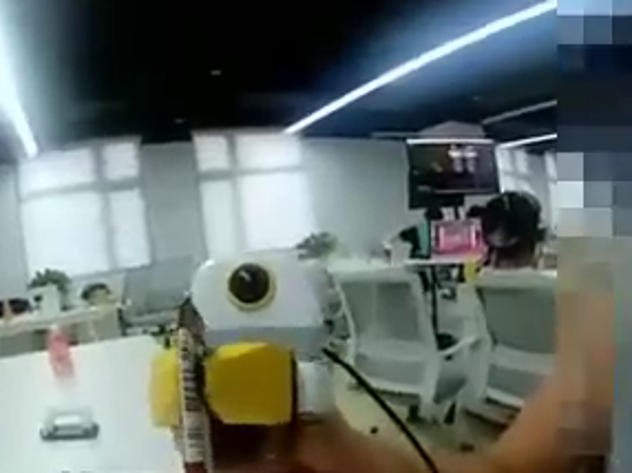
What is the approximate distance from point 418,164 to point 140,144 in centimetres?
354.4

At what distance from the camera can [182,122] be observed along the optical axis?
512.3cm

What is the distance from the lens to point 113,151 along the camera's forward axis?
4999 millimetres

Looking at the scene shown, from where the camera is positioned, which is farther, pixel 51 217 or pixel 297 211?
pixel 297 211

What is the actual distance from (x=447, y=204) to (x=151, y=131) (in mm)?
3698

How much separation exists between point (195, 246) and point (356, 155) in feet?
7.781

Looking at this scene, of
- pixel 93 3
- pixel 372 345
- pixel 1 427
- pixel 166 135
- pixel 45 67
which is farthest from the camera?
pixel 166 135

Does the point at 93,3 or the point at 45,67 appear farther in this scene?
the point at 45,67

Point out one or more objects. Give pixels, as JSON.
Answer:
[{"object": "thin red coffee stick pouch", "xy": [197, 460]}]

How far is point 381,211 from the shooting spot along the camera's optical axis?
603.1 cm

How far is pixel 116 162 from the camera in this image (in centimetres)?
499.8

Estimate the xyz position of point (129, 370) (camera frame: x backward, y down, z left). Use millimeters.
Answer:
(-1196, 369, 524)

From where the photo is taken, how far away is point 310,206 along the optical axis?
573.7cm

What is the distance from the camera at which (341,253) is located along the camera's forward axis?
213.65 inches

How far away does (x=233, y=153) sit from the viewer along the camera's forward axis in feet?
17.987

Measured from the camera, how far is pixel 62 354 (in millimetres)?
1220

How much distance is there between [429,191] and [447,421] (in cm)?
138.8

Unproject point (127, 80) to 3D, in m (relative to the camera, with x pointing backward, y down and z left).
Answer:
(-3.831, -1.482, 1.620)
